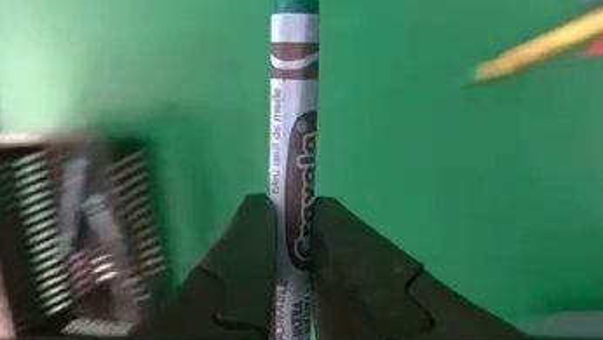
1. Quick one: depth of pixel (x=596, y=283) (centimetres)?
about 27.6 centimetres
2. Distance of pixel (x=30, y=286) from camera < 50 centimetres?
yep
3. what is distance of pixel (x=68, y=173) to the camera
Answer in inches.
about 14.1 inches
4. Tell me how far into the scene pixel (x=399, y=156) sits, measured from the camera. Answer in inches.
about 11.5 inches
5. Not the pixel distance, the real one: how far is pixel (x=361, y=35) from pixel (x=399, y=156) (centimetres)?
about 6.4 centimetres
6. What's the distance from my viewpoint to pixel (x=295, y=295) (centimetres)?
about 9.7 centimetres
